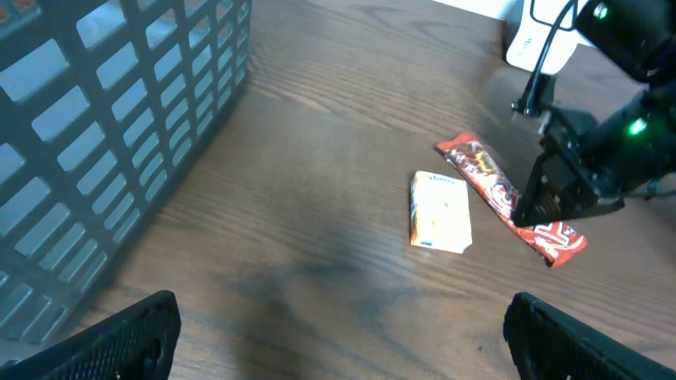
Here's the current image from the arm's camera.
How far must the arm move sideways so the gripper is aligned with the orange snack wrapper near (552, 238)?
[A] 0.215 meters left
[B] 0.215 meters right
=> B
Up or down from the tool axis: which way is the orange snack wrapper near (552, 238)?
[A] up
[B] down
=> B
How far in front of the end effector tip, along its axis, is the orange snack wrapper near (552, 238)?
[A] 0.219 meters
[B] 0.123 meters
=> A
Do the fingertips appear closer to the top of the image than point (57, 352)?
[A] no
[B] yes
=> B
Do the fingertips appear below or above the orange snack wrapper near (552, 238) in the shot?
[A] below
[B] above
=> A
